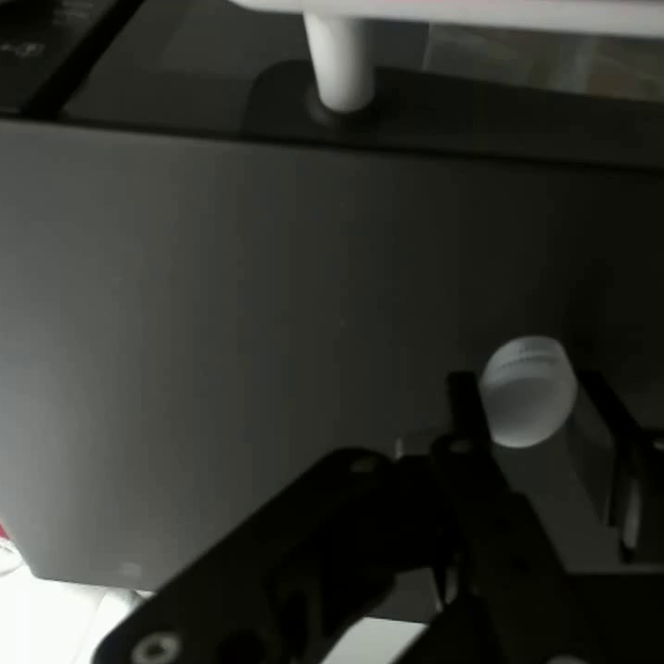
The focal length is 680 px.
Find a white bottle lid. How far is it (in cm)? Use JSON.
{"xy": [528, 388], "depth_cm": 16.0}
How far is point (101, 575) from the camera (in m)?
0.267
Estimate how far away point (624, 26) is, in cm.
11.8
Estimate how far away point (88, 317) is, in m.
0.181
